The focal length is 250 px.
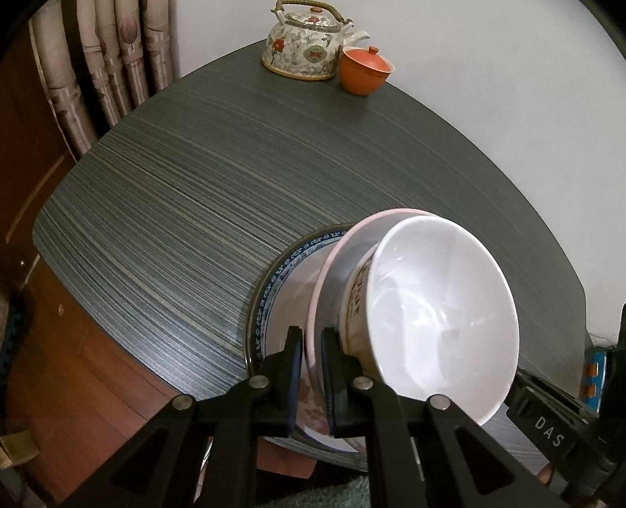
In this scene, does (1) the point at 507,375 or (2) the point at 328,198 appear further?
(2) the point at 328,198

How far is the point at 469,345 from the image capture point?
0.13 meters

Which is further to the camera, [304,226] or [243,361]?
[304,226]

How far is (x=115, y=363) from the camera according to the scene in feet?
1.90

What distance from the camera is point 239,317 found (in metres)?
0.19

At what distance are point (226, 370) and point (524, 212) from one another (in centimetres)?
58.4

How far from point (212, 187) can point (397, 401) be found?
0.750ft

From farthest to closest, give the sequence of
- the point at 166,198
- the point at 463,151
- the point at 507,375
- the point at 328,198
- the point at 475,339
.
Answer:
the point at 463,151
the point at 328,198
the point at 166,198
the point at 475,339
the point at 507,375

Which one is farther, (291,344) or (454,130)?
(454,130)

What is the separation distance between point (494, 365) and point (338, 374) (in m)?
0.11

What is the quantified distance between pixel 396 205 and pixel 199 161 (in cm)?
22.1

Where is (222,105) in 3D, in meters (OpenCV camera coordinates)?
(-0.114, -0.191, 0.266)

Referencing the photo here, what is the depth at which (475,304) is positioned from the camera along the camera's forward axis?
13.8 cm

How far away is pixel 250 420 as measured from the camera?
0.191 feet

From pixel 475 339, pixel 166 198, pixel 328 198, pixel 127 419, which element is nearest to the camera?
pixel 475 339

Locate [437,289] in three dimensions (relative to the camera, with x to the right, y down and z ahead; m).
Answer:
(0.082, 0.022, 0.149)

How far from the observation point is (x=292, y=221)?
23.1 centimetres

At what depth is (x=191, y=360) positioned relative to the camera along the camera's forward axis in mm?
167

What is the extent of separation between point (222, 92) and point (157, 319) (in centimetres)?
29.5

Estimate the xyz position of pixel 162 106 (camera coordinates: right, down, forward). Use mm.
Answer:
(-197, -198, 244)

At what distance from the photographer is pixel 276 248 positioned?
0.714 ft

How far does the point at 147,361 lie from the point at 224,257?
11.2cm

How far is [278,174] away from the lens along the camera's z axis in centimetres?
24.6
